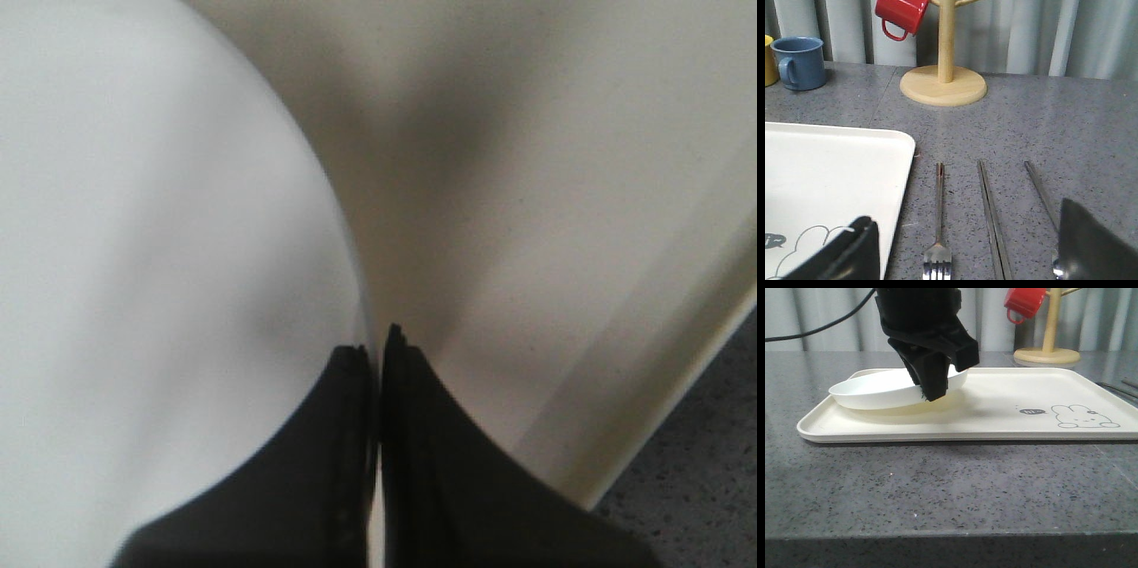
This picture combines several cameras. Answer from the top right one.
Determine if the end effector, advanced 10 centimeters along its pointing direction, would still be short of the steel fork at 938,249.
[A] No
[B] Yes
B
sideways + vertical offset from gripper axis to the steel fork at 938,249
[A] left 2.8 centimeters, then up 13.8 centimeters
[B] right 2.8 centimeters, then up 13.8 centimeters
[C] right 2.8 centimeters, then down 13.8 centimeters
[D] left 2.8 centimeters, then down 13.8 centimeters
D
